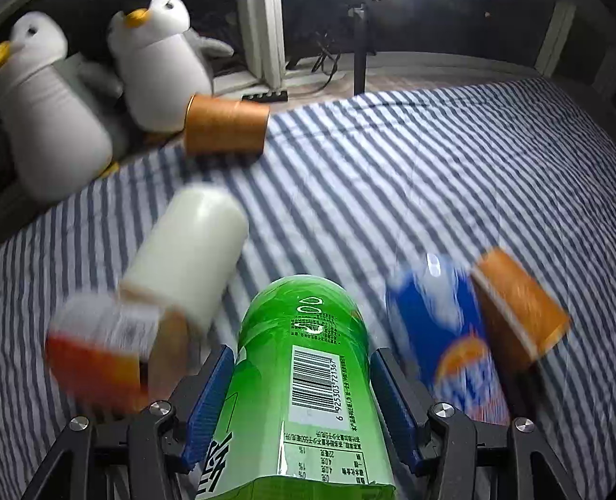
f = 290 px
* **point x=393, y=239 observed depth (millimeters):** 264
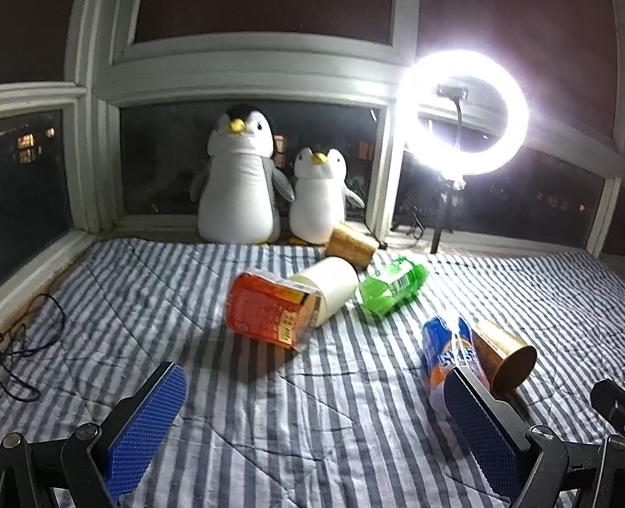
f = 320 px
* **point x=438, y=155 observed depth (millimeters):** 605
